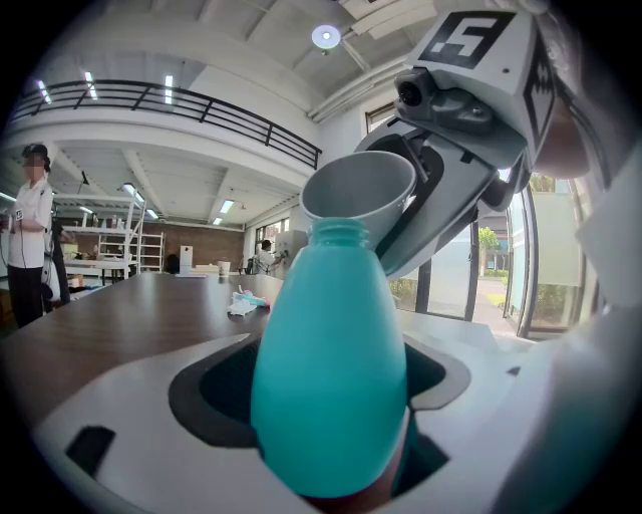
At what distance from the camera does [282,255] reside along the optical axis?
3334mm

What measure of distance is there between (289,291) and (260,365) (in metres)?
0.042

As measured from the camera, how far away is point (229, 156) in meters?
1.855

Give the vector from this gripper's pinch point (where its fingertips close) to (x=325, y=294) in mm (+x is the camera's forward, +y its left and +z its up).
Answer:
(-44, 7, 37)

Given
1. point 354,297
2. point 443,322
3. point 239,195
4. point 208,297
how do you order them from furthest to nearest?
point 239,195, point 208,297, point 443,322, point 354,297

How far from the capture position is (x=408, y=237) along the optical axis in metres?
0.077

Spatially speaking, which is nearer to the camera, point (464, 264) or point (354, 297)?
point (354, 297)

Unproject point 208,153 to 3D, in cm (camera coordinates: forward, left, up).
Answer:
(164.2, 169.1, 154.8)

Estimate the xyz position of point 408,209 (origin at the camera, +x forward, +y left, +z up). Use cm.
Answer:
(7.8, -4.9, 2.8)

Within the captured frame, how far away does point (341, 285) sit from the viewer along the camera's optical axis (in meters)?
0.067

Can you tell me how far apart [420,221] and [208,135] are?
2.894m

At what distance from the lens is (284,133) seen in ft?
8.512

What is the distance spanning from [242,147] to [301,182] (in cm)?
125.0

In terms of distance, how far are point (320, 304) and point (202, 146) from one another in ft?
9.349

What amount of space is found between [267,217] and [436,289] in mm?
4727

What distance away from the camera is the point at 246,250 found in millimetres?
5273

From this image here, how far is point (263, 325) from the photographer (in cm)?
25.8

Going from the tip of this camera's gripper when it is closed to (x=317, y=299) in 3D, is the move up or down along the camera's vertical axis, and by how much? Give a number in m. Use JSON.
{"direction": "up", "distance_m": 0.035}

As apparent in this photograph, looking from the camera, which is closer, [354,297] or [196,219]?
[354,297]

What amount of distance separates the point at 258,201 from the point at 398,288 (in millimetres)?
4062

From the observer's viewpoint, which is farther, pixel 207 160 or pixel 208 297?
pixel 207 160

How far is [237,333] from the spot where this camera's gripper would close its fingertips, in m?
0.191

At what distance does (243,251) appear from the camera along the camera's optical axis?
533.6cm

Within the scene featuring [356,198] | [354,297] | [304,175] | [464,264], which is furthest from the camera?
[304,175]

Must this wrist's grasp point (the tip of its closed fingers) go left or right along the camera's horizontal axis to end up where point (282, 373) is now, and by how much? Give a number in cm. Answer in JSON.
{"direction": "left", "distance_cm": 2.6}

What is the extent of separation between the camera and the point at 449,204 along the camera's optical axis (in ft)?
0.201

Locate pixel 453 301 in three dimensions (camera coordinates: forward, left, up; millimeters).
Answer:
(1733, -1872, -624)
